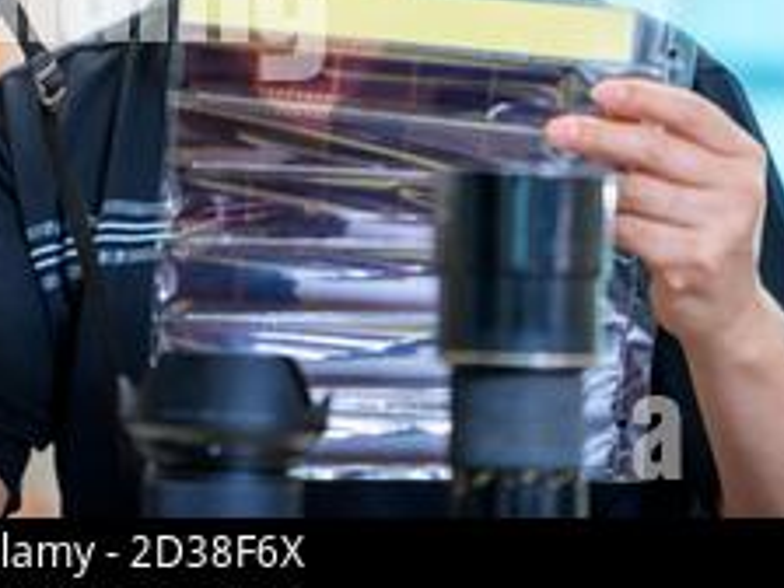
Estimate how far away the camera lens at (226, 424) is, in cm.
160.3
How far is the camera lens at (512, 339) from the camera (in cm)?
157.3
